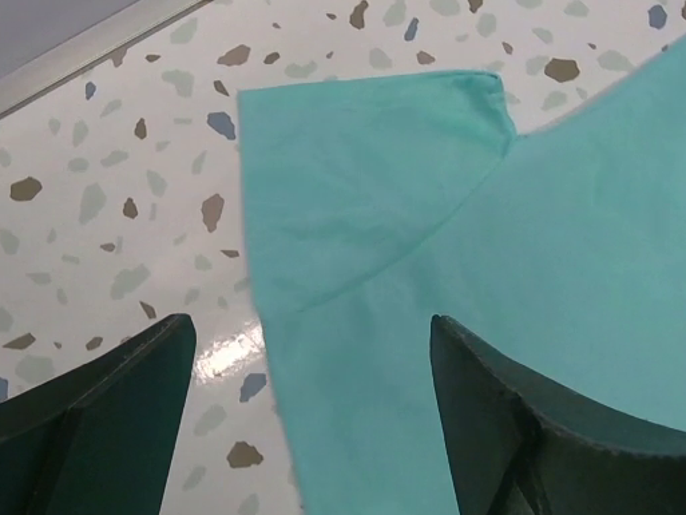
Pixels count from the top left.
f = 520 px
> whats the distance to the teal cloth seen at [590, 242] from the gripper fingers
22.2 centimeters.
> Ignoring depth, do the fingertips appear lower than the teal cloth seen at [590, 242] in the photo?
Yes.
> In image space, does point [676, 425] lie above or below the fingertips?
Below.
